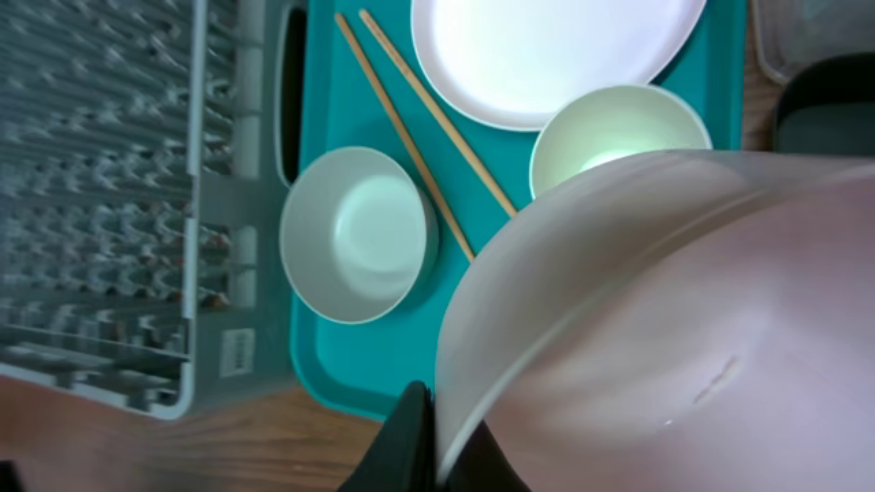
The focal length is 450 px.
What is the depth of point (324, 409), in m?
0.37
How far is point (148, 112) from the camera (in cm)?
44.6
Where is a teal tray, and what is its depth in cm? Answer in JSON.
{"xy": [360, 361], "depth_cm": 35.0}
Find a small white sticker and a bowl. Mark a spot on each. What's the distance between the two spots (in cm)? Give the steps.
Small white sticker: pixel (238, 339), depth ≈ 31.7 cm
Bowl: pixel (360, 224), depth ≈ 34.8 cm
Difference across the image ≈ 11.8 cm
Depth difference = 34.8 − 31.7 = 3.1 cm
Distance = √(difference across the image² + depth difference²) = √(11.8² + 3.1²) = 12.2 cm
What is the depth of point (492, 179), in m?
0.30
